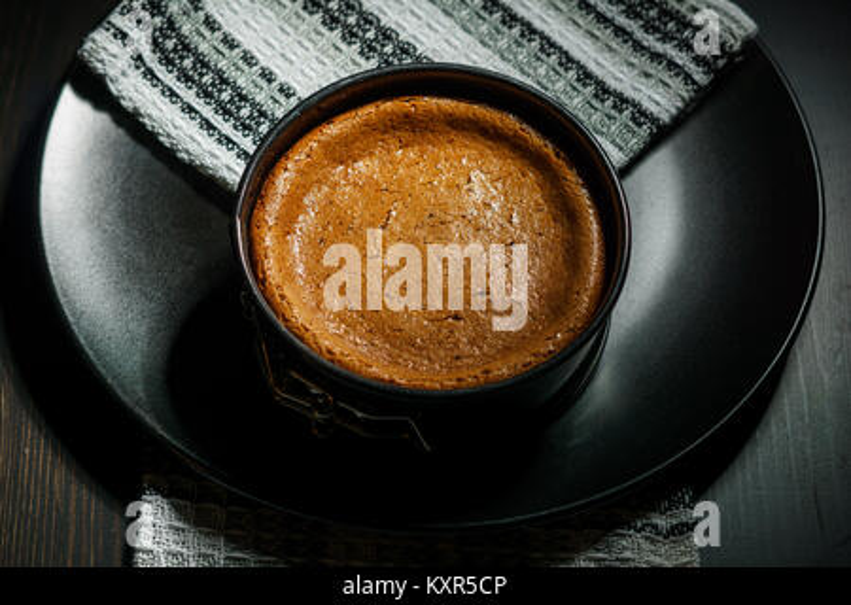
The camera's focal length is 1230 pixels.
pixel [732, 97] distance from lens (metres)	0.436
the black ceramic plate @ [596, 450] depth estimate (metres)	0.411
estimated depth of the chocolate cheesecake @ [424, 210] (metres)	0.389
